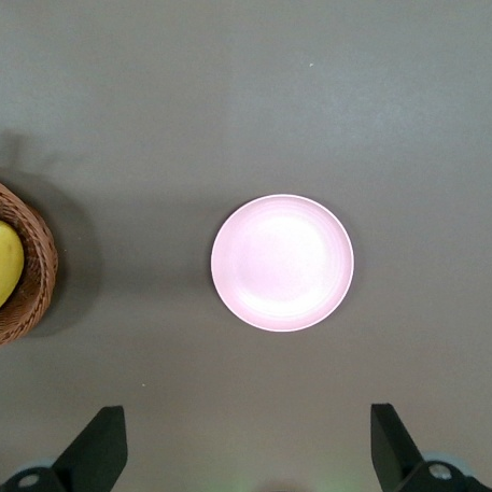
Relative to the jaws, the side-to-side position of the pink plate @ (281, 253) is 2.2 centimeters to the right.
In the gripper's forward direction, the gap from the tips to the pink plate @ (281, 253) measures 42.1 centimeters.
